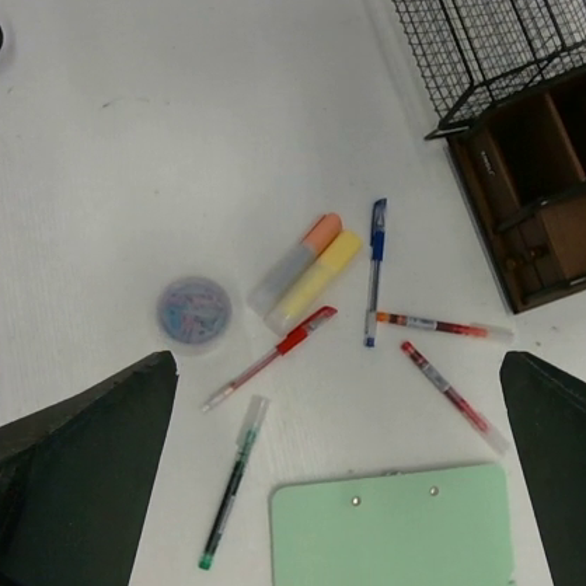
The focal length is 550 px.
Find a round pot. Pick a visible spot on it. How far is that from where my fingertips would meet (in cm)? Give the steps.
Where the fingertips would meet: at (337, 367), depth ~ 14.9 cm
Round pot: at (194, 311), depth ~ 43.5 cm
Forward = object depth - fingertip depth = 43.5 - 14.9 = 28.6 cm
Right of the fingertips ~ -11.7 cm
Down from the fingertips ~ 0.2 cm
Total distance = sqrt(forward**2 + right**2 + down**2) = sqrt(28.6**2 + (-11.7)**2 + 0.2**2) = 30.9 cm
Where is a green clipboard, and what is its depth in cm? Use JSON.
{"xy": [394, 536], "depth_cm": 47.8}
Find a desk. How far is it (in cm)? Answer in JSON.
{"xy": [128, 108], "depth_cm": 51.4}
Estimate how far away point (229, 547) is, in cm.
44.5
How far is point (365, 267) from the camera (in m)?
0.53
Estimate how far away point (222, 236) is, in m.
0.51
